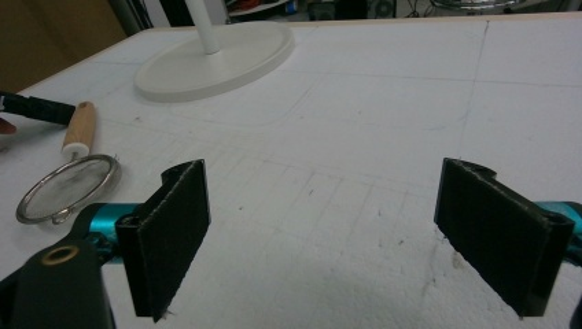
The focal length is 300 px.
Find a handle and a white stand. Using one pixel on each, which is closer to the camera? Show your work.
Handle: at (77, 141), depth ≈ 25.7 cm
White stand: at (209, 65), depth ≈ 35.3 cm
Compare the depths: 25.7 < 35.3
Closer: handle
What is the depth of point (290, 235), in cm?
16.2
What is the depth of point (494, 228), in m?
0.07
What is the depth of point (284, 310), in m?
0.13
